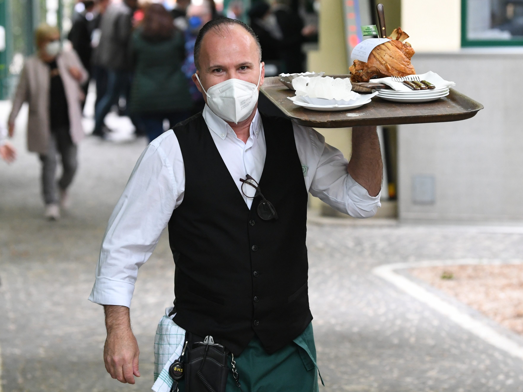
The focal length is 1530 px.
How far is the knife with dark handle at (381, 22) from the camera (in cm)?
554.3
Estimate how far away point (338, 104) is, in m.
4.488
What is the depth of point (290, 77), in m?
5.367
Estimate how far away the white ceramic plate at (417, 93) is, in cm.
463.3
